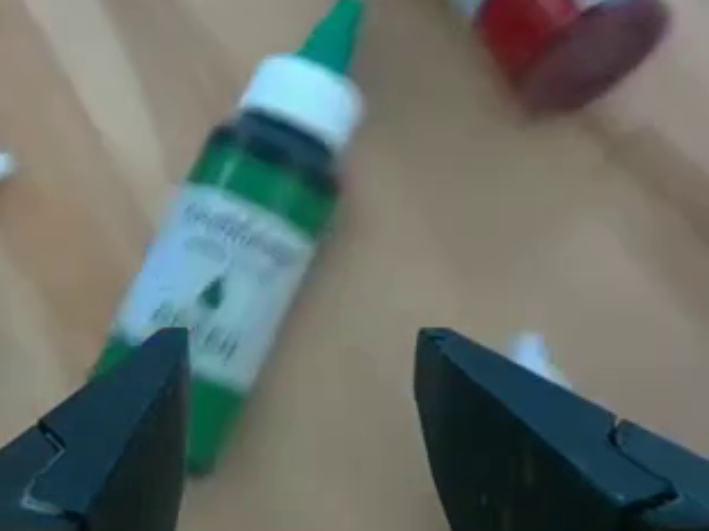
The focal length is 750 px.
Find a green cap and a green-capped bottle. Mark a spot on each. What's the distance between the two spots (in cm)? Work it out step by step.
Green cap: pixel (330, 46), depth ≈ 19.0 cm
Green-capped bottle: pixel (229, 259), depth ≈ 16.7 cm
Gap in the image plane ≈ 5.9 cm
Depth gap = 19.0 - 16.7 = 2.3 cm
Distance = sqrt(gap in the image plane^2 + depth gap^2) = sqrt(5.9^2 + 2.3^2) = 6.3 cm
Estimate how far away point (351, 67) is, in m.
0.20
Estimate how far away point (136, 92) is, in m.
0.22
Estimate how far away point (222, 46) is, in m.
0.22
